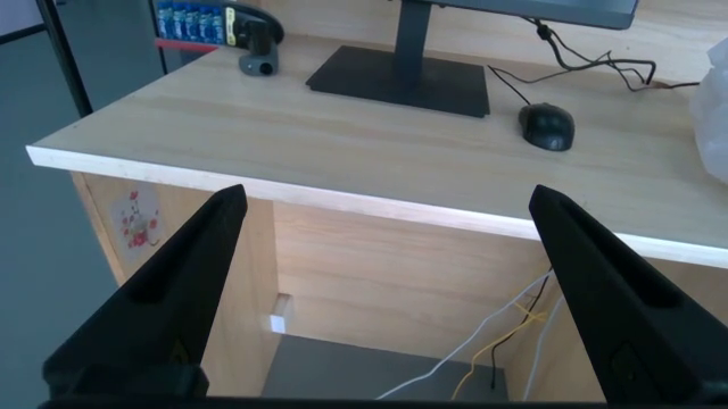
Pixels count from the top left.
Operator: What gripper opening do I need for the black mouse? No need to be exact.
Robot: 0.06 meters
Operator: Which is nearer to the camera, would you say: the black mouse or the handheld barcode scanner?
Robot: the black mouse
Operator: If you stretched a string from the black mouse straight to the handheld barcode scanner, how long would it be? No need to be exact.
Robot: 0.36 meters
